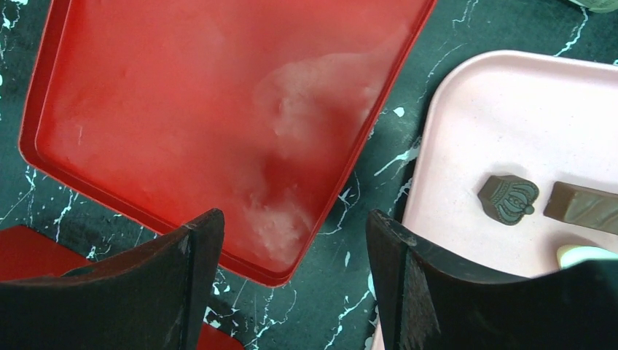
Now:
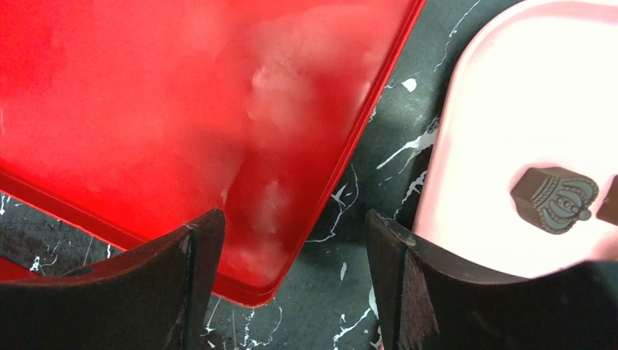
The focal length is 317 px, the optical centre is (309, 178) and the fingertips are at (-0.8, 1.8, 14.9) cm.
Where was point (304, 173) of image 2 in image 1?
[317, 178]
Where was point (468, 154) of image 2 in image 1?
[444, 165]
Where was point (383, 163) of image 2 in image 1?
[379, 171]
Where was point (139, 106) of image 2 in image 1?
[188, 124]
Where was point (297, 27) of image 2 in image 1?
[315, 68]
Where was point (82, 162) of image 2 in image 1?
[139, 168]
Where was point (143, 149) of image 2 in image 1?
[189, 158]
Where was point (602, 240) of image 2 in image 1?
[547, 232]
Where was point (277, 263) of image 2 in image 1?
[293, 252]
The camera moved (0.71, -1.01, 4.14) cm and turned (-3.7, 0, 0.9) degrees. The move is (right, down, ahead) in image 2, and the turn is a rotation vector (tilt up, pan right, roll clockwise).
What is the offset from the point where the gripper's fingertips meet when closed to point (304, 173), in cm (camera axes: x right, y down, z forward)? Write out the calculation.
Match in image 1: (317, 178)
Lens distortion: small
Without the rotation = (317, 178) rotated by (3.7, 0, -0.9) degrees = (317, 157)
Disparity in y = 157 − 173 = -16 px
Pixels from centre = 157 − 178 = -21 px
Depth = (focal length × move down − pixels from centre × move ahead) ÷ disparity = (317 × (-1.01) − (-21) × 4.14) ÷ (-16) = (-320.17 − (-86.94)) ÷ (-16) = -233.23 ÷ (-16) = 14.6 cm
Right of the camera = (x − centre x) × depth ÷ focal length = (304 − 309) × 14.6 ÷ 317 = -0.2 cm
Down from the camera = (y − centre y) × depth ÷ focal length = (173 − 178) × 14.6 ÷ 317 = -0.2 cm
Offset = (right, down, depth) − fingertips = (-0.2, -0.2, 14.6) − (-0.8, 1.8, 14.9) = (0.6, -2.0, -0.3) cm
Would closing now pinch that exact spot? maybe
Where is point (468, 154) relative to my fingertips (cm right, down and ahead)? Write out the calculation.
Match in image 1: (444, 165)
Lens distortion: small
Without the rotation = (444, 165) rotated by (3.7, 0, -0.9) degrees = (444, 142)
Disparity in x = 444 − 468 = -24 px
Pixels from centre = 444 − 309 = 135 px
Depth = (focal length × move right − pixels from centre × move ahead) ÷ disparity = (317 × 0.71 − 135 × 4.14) ÷ (-24) = (225.07 − 558.9) ÷ (-24) = -333.83 ÷ (-24) = 13.9 cm
Right of the camera = (x − centre x) × depth ÷ focal length = (468 − 309) × 13.9 ÷ 317 = 7.0 cm
Down from the camera = (y − centre y) × depth ÷ focal length = (154 − 178) × 13.9 ÷ 317 = -1.1 cm
Offset = (right, down, depth) − fingertips = (7.0, -1.1, 13.9) − (-0.8, 1.8, 14.9) = (7.8, -2.9, -1.0) cm
Would closing now pinch that exact spot? no
